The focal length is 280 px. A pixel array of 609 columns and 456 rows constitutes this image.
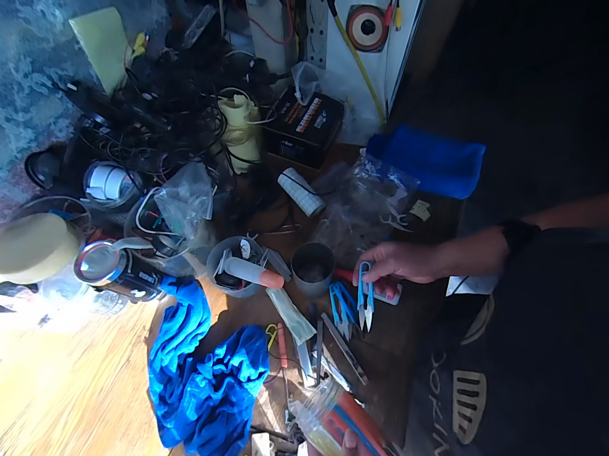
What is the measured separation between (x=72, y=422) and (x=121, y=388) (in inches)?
3.04

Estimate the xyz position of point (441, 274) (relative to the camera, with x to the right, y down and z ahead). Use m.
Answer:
(0.183, 0.062, 0.375)

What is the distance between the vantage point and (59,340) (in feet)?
1.565

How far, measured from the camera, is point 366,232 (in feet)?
1.799

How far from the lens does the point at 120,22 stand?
49.7 cm

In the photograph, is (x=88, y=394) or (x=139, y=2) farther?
(x=139, y=2)

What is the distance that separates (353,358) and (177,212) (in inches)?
14.55

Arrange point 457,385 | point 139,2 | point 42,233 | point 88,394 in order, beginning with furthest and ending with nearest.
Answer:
point 139,2 > point 88,394 > point 42,233 > point 457,385

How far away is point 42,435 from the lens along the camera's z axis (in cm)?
42.2

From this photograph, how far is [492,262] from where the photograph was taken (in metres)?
0.344

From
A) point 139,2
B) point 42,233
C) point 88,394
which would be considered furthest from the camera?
point 139,2

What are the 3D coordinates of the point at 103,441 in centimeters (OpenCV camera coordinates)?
(-30.1, 31.9, 41.9)

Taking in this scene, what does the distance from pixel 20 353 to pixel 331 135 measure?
2.202 feet

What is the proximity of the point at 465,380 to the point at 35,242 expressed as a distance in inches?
21.36

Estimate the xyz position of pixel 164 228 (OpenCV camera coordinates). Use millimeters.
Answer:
(-239, 1, 478)

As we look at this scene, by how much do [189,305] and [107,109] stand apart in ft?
1.171

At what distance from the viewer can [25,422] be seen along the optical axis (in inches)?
16.87

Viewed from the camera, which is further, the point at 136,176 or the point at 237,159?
the point at 237,159

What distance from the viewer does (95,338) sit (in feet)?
1.579

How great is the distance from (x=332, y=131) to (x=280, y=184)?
0.517 ft

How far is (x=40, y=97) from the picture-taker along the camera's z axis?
43.5 centimetres

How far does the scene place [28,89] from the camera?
1.375 feet

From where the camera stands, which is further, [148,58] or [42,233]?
[148,58]
